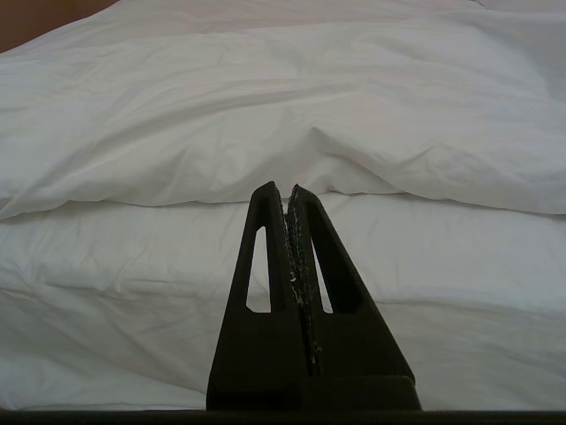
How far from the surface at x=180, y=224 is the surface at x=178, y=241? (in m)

Roughly 0.022 m in a straight line.

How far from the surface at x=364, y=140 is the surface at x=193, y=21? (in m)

Roughly 0.766 m in a straight line.

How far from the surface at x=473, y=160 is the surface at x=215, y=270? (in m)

Roughly 0.288 m in a straight line.

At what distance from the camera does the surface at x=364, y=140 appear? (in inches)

It's roughly 15.9 in from the lens.

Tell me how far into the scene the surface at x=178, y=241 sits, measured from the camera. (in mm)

408 mm, roughly.

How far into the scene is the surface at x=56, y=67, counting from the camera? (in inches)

Maybe 18.1 in.

